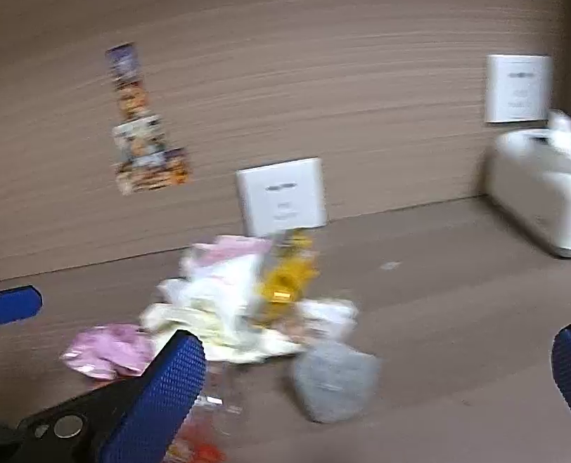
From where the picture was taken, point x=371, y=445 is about 25.9 centimetres away.
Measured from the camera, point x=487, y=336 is 31.9 centimetres away.
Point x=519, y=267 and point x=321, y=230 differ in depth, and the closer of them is point x=519, y=267.
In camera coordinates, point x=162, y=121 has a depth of 44.0 centimetres.
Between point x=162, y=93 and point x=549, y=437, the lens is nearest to point x=549, y=437.
